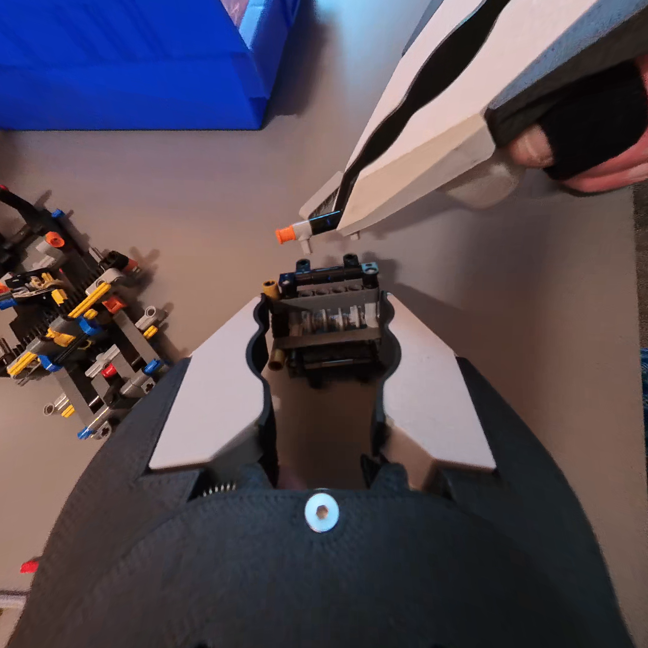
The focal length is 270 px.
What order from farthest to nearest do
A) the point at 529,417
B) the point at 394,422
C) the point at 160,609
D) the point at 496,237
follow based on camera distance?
the point at 496,237 > the point at 529,417 > the point at 394,422 > the point at 160,609

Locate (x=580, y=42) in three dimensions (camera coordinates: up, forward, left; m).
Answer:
(0.064, 0.062, -0.058)

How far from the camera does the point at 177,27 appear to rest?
14.1 cm

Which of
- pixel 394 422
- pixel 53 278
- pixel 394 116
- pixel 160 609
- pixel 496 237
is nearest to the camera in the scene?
pixel 160 609

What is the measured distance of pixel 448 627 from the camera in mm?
38

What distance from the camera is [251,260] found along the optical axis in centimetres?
17.5

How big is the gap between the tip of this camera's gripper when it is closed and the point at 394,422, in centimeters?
9.3

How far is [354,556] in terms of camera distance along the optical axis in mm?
44

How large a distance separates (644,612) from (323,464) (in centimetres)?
13.5

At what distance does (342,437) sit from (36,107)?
338mm

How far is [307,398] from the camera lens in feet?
0.485

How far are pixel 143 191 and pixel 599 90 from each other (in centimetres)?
25.1

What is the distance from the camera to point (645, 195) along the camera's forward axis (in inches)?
34.13

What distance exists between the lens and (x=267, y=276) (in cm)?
17.0

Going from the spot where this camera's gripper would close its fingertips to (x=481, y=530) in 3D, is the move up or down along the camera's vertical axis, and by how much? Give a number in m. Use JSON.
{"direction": "down", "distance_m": 0.051}

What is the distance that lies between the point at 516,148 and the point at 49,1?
0.771ft

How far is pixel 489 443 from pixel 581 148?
93mm

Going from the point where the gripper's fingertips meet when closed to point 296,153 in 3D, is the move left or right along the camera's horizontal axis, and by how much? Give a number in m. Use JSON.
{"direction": "left", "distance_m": 0.019}

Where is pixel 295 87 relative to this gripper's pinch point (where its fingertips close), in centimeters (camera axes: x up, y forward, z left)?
(16.4, 5.5, 2.2)

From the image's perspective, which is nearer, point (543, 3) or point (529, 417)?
point (543, 3)

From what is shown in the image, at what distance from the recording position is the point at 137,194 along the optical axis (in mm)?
206

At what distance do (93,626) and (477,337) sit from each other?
156 millimetres

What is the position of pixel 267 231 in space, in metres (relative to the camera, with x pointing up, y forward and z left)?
(0.061, 0.179, 0.037)

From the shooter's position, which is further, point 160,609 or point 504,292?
point 504,292

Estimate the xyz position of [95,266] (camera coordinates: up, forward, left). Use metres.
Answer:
(0.038, 0.180, 0.151)

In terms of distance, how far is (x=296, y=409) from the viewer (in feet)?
0.483

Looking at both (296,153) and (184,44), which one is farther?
(296,153)
